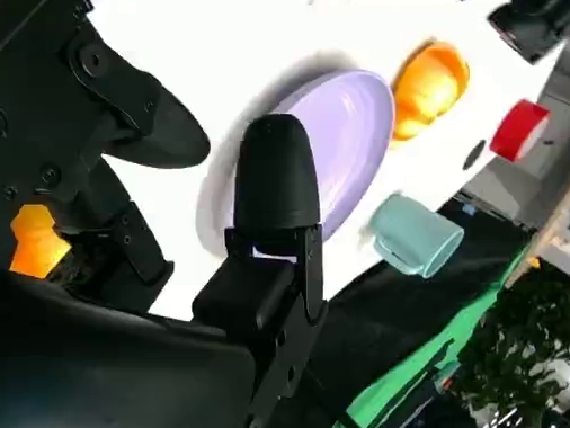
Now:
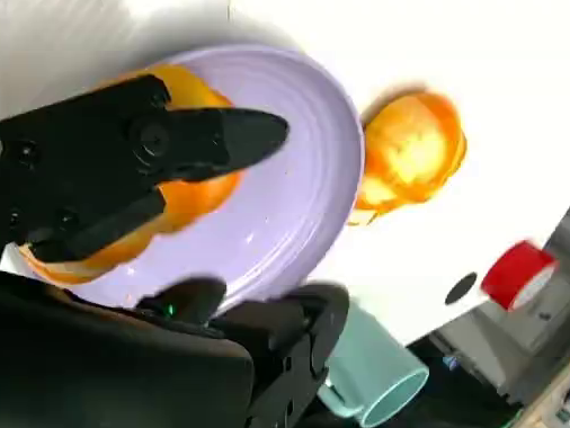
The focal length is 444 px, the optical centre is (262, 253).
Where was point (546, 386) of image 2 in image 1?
[557, 206]
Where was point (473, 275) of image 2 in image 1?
[482, 142]
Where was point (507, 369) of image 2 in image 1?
[520, 200]
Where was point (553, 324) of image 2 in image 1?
[557, 148]
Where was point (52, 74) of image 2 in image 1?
[236, 133]
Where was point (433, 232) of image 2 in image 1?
[448, 125]
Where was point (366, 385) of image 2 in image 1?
[422, 250]
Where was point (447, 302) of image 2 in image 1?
[465, 167]
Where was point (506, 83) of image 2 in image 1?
[491, 5]
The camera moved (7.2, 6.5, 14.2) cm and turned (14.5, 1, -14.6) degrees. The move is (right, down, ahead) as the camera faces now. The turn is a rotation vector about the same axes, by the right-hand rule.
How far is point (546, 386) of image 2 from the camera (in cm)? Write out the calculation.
In image 1: (557, 206)
Lens distortion: small
Without the rotation = (557, 206) rotated by (-14.5, -1, 14.6) degrees = (542, 394)
Shift in y = 394 − 386 = 8 px, too small to triangulate
Depth by eye ≈ 164.8 cm
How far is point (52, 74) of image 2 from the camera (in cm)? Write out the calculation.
In image 1: (236, 133)
Lens distortion: small
Without the rotation = (236, 133) rotated by (-14.5, -1, 14.6) degrees = (245, 243)
Shift in x = 245 − 52 = 193 px
Pixels from centre = 245 − 262 = -17 px
Depth = (focal length × move right − pixels from centre × move ahead) / shift = (444 × 7.2 − (-17) × 14.2) / 193 = (3196.8 − (-241.4)) / 193 = 3438.2 / 193 = 17.8 cm
